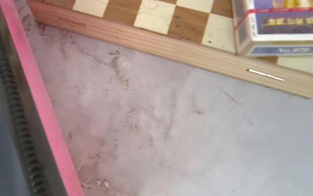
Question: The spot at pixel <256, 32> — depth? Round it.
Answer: 17 cm

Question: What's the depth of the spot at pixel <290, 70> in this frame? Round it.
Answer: 19 cm

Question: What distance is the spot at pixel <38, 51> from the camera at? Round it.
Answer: 19 cm

